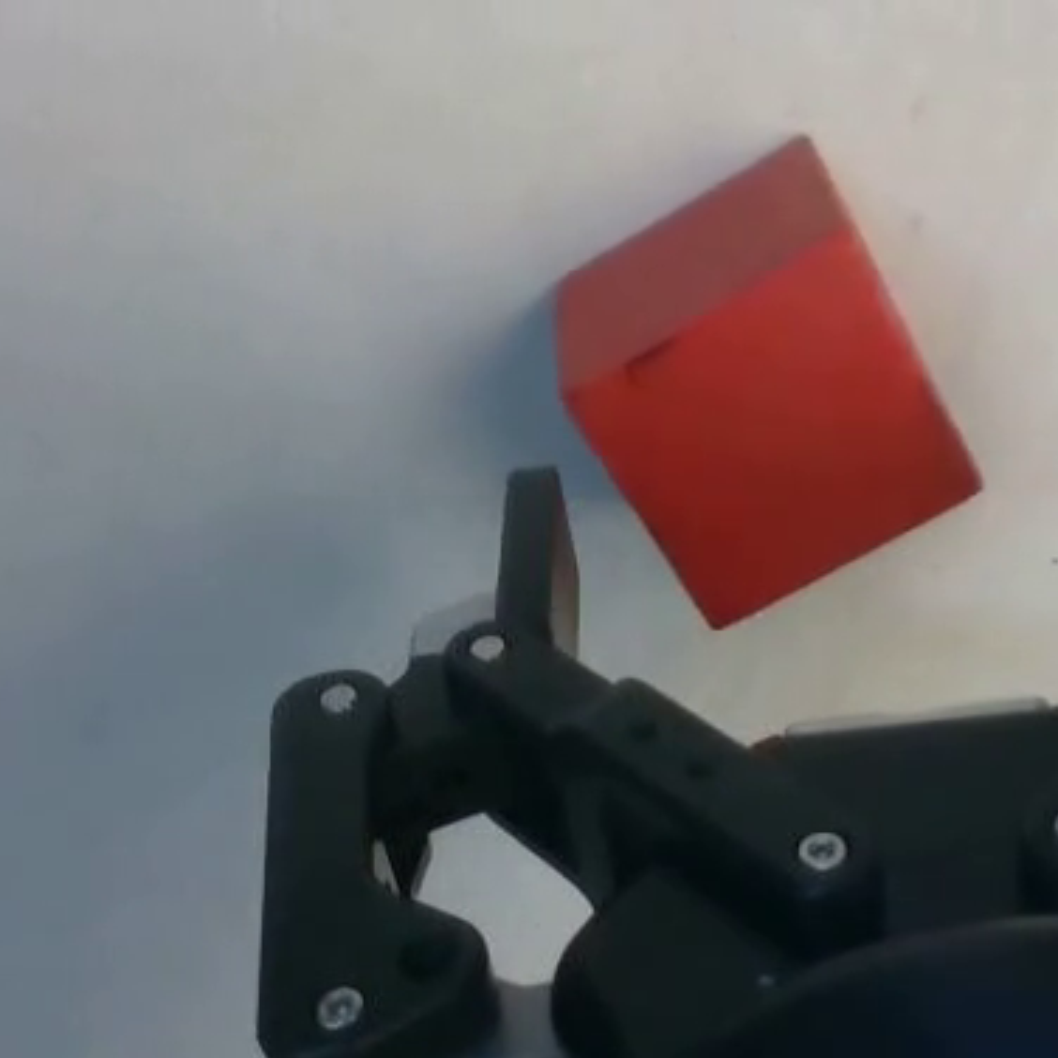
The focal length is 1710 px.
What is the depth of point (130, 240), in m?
0.29
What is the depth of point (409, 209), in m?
0.29
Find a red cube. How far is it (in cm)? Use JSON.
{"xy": [744, 378], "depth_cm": 25.8}
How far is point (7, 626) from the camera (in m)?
0.33
